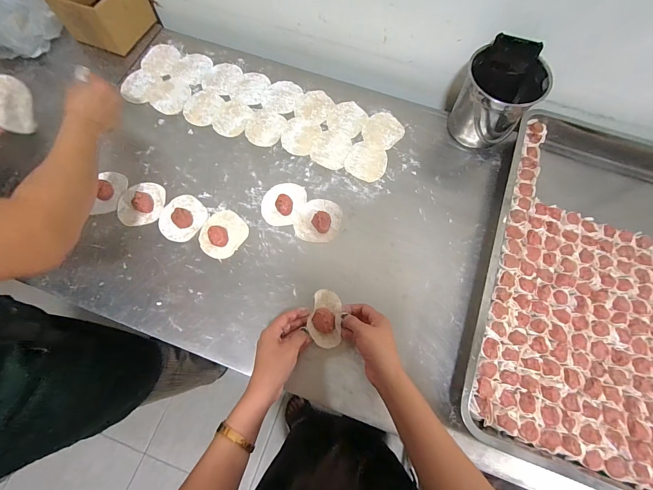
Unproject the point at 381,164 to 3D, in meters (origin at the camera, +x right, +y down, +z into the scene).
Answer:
(0.107, -0.155, 0.609)

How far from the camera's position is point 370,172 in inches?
23.75

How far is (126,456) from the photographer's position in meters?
1.151

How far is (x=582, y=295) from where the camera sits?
500mm

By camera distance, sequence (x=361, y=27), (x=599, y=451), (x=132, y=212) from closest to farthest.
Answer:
(x=599, y=451)
(x=132, y=212)
(x=361, y=27)

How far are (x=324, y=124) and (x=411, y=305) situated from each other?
395 millimetres

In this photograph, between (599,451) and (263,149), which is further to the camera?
(263,149)

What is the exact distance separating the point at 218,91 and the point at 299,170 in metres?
0.257

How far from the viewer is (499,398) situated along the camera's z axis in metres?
0.448

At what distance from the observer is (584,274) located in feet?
1.687

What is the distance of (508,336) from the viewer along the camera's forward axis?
0.479 metres

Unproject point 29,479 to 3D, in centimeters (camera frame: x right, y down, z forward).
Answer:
(-102.0, 80.4, 108.1)

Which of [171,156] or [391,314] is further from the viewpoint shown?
[171,156]

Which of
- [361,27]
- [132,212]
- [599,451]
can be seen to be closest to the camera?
[599,451]

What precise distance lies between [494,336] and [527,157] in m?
0.342

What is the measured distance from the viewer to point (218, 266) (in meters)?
0.536

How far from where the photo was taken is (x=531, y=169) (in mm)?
578

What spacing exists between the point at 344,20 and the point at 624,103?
1.773 feet

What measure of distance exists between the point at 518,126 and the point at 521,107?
0.056m

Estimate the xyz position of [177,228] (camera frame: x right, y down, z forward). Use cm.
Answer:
(-26.2, -3.0, 55.4)

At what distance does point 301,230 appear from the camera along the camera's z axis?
1.842 feet

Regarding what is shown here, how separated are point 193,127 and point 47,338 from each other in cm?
44.2
